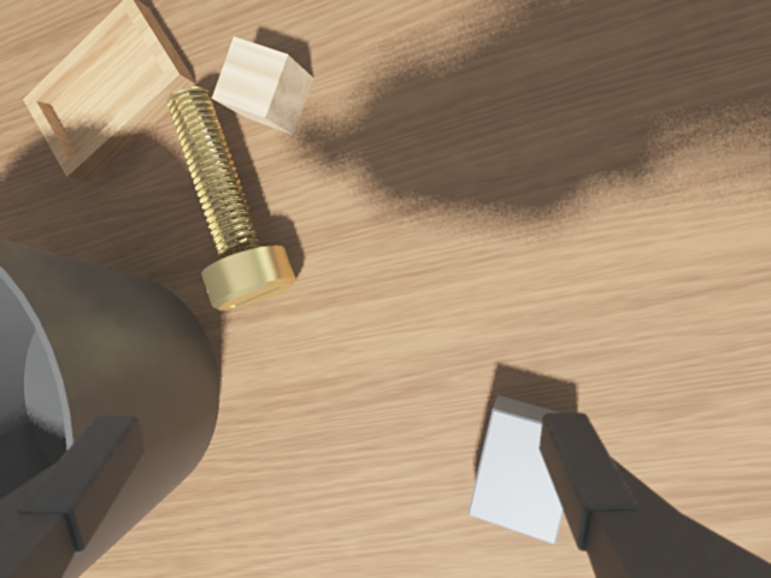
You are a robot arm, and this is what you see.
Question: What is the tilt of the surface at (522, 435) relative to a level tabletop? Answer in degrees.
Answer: 0

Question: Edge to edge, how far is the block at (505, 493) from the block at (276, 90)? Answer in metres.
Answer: 0.15

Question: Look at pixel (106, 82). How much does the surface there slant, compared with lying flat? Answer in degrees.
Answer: 0

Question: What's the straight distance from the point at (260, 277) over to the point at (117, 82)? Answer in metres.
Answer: 0.14

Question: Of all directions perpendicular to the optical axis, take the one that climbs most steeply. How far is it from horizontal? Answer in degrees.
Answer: 16

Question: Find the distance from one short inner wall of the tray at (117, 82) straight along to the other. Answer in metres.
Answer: 0.07

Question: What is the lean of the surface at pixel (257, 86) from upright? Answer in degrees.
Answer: 90

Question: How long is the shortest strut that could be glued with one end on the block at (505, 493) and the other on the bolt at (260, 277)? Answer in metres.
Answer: 0.10

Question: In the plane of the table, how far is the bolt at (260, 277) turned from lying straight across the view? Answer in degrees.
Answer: 69

